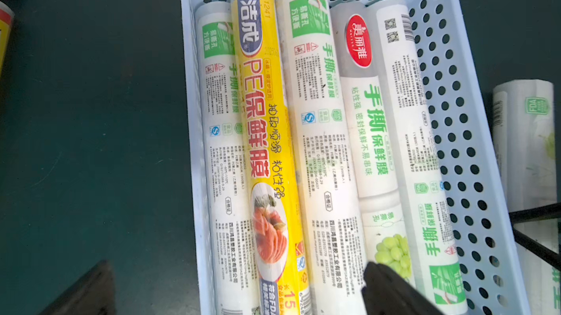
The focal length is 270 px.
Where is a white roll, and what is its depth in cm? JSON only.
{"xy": [332, 225], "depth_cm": 19.5}
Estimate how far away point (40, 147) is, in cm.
25.5
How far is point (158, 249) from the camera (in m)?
0.255
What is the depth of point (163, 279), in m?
0.252
